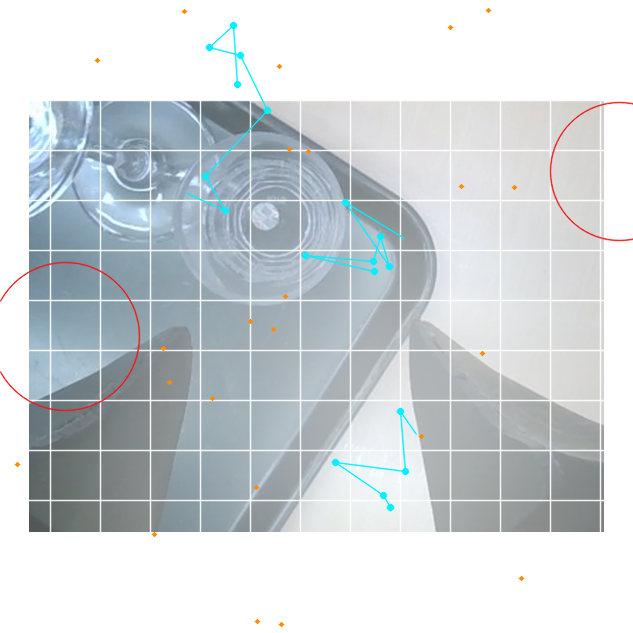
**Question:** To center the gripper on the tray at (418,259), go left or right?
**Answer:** Right

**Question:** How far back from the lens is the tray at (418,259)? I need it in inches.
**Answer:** About 10.3in

